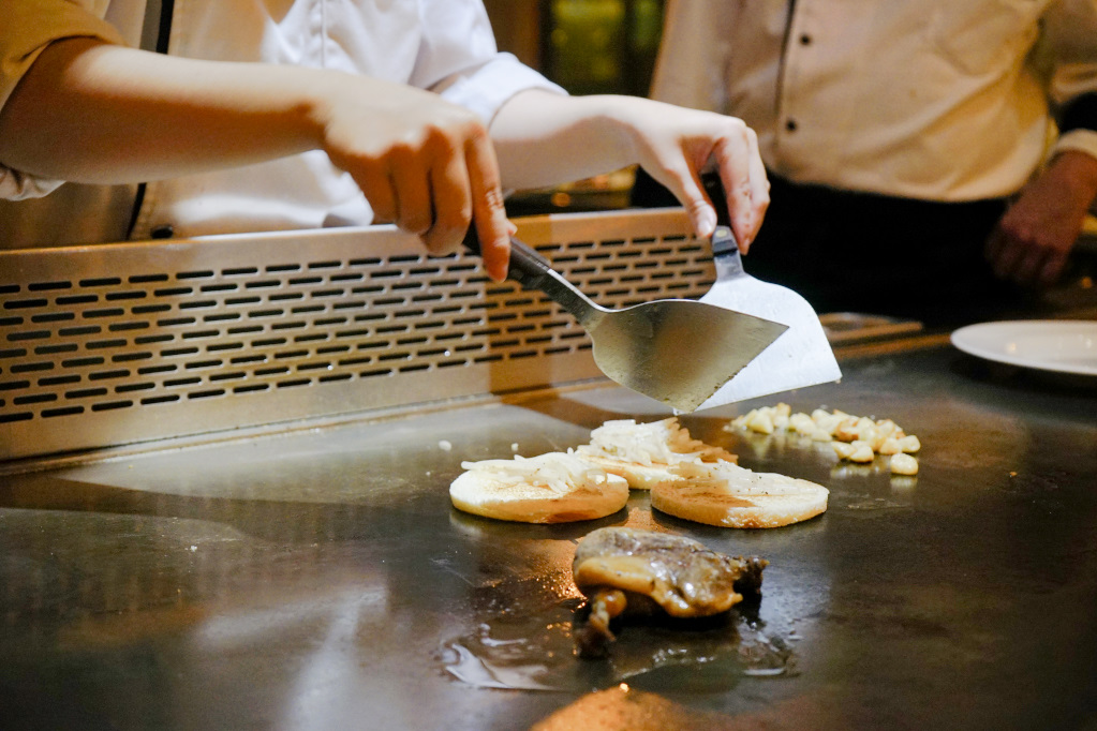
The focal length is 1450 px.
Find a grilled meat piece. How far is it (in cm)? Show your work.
Pixel: (653, 581)
Opposite edges: (576, 585), (765, 566)
Size in pixels = sqrt((765 - 576)^2 + (585 - 566)^2) = 190 px
Real size: about 9.6 cm
Distance from the camera = focal length * real size / size in pixels = 1450 * 9.6 / 190 = 73.3 cm
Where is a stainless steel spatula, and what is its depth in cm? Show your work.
Pixel: (654, 334)
Opposite edges: (465, 242), (742, 368)
Size in pixels = sqrt((742 - 465)^2 + (368 - 242)^2) = 304 px
Real size: about 18.4 cm
Distance from the camera = focal length * real size / size in pixels = 1450 * 18.4 / 304 = 87.8 cm
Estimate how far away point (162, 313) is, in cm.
95.0
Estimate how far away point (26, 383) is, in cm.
92.6
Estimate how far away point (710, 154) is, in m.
0.991
